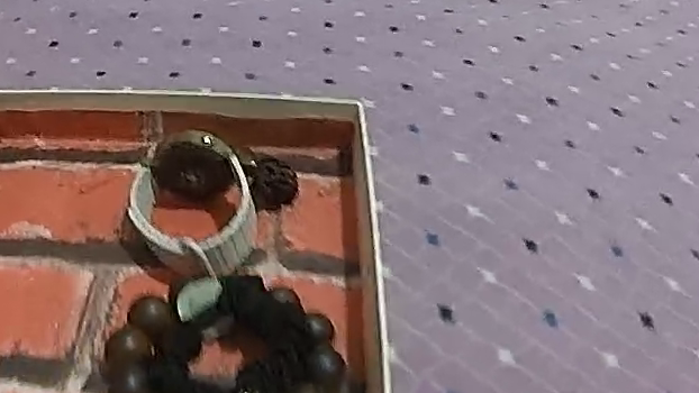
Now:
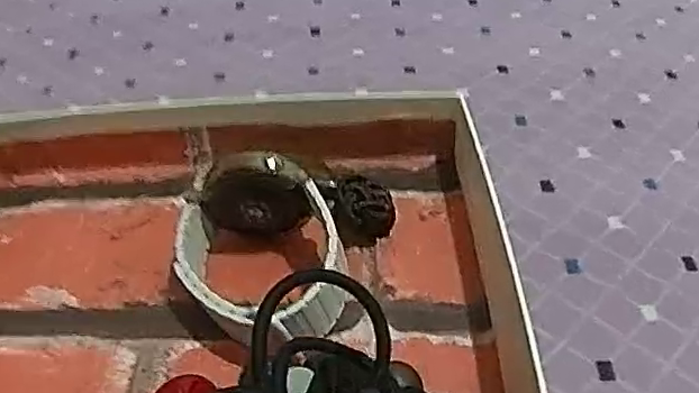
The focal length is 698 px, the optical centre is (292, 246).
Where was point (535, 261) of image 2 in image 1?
[404, 233]
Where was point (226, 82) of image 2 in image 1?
[179, 79]
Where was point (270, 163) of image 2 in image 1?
[205, 140]
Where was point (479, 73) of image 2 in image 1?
[386, 88]
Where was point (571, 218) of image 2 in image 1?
[439, 205]
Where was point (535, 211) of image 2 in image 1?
[410, 198]
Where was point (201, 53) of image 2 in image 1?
[162, 53]
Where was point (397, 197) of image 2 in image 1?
[301, 177]
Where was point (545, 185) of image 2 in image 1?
[422, 179]
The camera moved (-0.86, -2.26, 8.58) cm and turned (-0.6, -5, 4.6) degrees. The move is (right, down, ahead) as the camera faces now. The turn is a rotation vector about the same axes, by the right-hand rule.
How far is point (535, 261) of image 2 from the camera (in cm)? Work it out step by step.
In image 1: (404, 233)
Lens distortion: too large to triangulate
Depth by eye ≈ 26.3 cm
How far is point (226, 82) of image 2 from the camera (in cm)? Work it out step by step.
In image 1: (179, 79)
Lens distortion: small
Without the rotation = (179, 79) rotated by (0.6, 5, -4.6) degrees = (227, 80)
Parallax in y = 80 - 82 = -2 px, too small to triangulate
Depth by eye ≈ 38.1 cm
